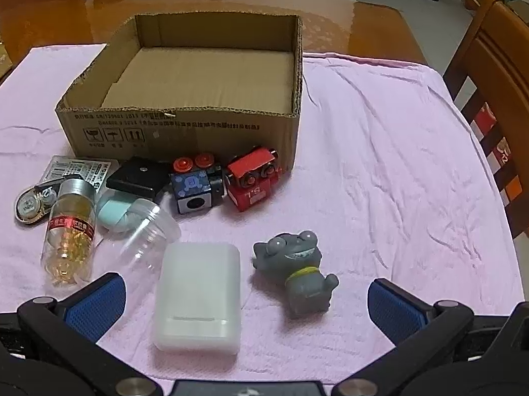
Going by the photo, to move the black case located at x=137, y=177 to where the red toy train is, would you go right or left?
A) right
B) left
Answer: A) right
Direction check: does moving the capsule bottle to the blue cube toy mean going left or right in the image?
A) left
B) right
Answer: B) right
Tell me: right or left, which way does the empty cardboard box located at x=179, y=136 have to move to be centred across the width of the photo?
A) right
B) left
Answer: A) right
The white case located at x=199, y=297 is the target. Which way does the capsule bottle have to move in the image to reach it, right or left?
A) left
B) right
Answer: B) right
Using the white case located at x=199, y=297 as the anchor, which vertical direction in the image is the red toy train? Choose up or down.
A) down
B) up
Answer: B) up
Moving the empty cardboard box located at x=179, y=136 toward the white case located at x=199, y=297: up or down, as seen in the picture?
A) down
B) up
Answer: A) down
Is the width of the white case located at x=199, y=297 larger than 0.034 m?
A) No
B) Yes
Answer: B) Yes
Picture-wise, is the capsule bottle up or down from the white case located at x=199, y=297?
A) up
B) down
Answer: A) up
